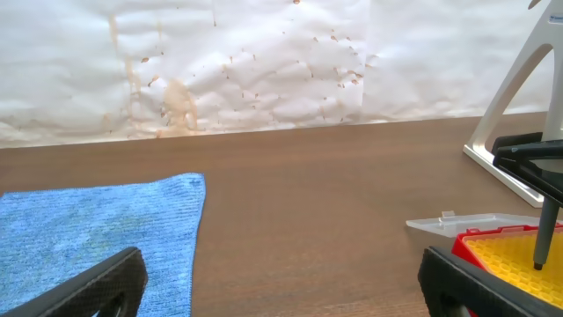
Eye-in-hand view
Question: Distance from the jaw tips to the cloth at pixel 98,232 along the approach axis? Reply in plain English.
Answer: Along where the gripper points, the separation between its tips and the cloth at pixel 98,232 is 18.7 centimetres.

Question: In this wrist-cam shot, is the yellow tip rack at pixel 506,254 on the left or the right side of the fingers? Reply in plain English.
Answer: To grasp the yellow tip rack at pixel 506,254, the jaws have to slide right.

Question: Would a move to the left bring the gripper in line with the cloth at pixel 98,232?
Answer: Yes

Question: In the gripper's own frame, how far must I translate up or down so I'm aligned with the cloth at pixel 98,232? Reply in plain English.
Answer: The TCP, moving up or down in the gripper frame to center on the cloth at pixel 98,232, needs to go 16.3 centimetres down.

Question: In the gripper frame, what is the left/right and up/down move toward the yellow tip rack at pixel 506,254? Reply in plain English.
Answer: To center the yellow tip rack at pixel 506,254 on the tool axis, the gripper moves 19.0 centimetres to the right and 10.7 centimetres down.

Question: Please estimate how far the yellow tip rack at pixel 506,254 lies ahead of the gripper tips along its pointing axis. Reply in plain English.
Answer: Measured along the approach axis, the fingertips are short of the yellow tip rack at pixel 506,254 by 12.3 centimetres.

